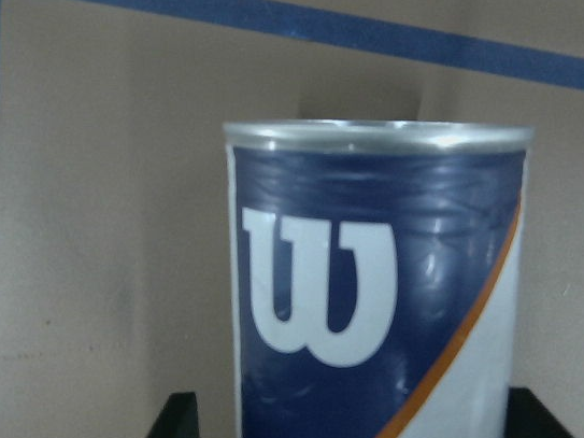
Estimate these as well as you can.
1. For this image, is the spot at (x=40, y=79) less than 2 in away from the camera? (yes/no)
No.
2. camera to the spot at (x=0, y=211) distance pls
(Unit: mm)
158 mm.
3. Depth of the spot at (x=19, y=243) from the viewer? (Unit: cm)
16.1 cm.
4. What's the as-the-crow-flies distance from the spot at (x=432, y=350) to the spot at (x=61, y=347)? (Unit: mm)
121 mm.
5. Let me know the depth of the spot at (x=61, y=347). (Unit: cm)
16.9 cm.
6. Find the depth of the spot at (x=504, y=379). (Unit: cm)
15.6 cm.
